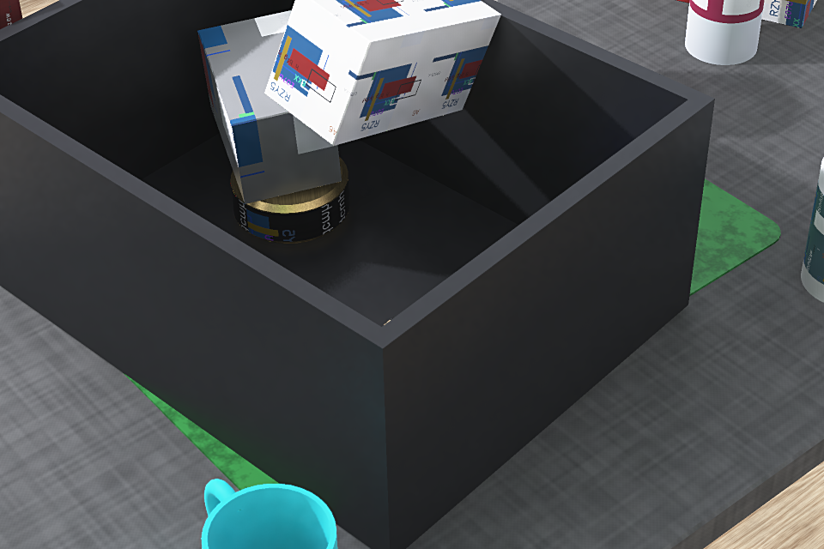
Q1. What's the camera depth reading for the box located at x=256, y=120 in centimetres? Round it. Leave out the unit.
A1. 110

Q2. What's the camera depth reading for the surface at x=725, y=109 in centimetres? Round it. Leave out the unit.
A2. 129

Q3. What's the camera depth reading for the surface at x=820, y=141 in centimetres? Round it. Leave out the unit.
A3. 126

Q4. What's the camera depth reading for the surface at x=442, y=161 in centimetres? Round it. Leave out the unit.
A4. 120

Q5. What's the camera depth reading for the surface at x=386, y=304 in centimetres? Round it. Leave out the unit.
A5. 111

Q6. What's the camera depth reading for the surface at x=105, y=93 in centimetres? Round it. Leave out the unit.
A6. 115

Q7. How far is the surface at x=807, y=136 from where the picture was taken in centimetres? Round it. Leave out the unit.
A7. 126

